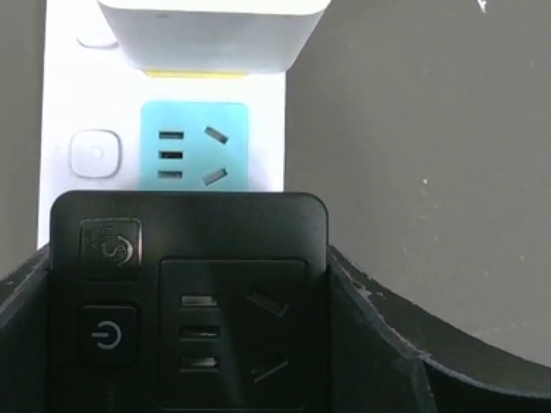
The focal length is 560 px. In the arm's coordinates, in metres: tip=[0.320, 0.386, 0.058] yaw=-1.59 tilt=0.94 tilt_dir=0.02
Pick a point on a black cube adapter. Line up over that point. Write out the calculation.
Black cube adapter: pixel (187, 314)
Spot straight below the gripper: (194, 252)
Offset right in the image ≈ 0.000 m
Offset up in the image ≈ -0.012 m
Image right, in the arm's axes = (cos(yaw), sin(yaw)) = (cos(-1.59), sin(-1.59)) = (-0.019, -1.000)
Image up, in the arm's axes = (-sin(yaw), cos(yaw)) = (1.000, -0.019)
Move = offset right × image right + offset up × image up = 0.000 × (-0.019, -1.000) + (-0.012) × (1.000, -0.019) = (-0.012, 0.000) m
Target = tip + move = (0.320, 0.386) + (-0.012, 0.000) = (0.308, 0.386) m
Distance to move = √((-0.012)² + 0.000²) = 0.012 m
Lined up to begin with (within 0.02 m)? 0.012 < 0.02, so yes
